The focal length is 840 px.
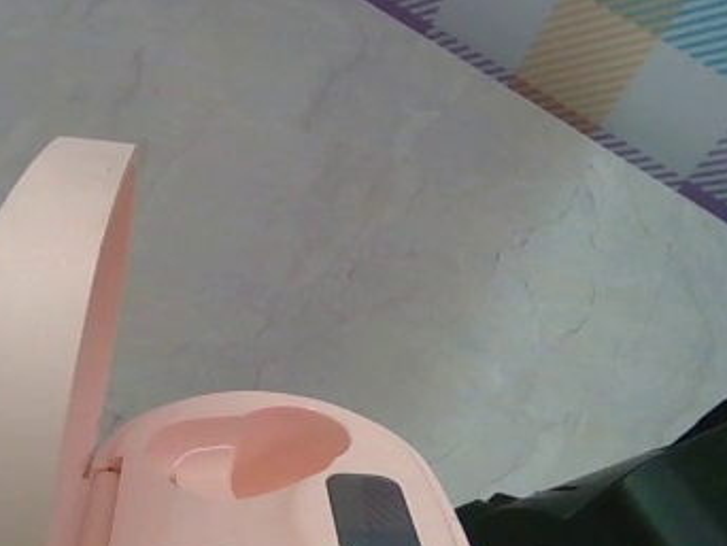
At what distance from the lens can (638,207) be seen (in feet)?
2.183

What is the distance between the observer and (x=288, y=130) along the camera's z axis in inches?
22.31

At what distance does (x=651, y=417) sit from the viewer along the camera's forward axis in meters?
0.503

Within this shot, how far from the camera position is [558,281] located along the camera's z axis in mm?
560

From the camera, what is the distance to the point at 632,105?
2.446 feet

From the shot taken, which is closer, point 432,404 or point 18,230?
point 18,230

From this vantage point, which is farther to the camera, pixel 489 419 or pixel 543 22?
pixel 543 22

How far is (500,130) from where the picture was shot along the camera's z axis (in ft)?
2.197

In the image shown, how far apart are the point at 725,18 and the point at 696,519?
63.5 centimetres

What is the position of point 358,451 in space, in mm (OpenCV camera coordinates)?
(-1, 21, 96)

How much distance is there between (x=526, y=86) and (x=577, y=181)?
153mm

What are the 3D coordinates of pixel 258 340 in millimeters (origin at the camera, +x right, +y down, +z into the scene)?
(-55, 35, 429)

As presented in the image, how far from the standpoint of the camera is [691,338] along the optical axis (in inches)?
22.49

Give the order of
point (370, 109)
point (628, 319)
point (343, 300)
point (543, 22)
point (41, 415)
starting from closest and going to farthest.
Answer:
point (41, 415) → point (343, 300) → point (628, 319) → point (370, 109) → point (543, 22)

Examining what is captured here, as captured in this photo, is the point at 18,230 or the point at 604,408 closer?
the point at 18,230

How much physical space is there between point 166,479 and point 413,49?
2.158ft

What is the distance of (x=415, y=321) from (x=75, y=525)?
16.23 inches

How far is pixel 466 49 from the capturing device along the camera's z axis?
78.5 cm

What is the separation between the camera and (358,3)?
73.1 cm

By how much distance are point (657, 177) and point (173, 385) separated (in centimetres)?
52.8

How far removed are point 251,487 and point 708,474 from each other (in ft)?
0.284

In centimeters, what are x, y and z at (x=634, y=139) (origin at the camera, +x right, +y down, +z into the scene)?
(23.3, -11.5, 75.7)

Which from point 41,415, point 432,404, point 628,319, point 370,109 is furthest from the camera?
point 370,109
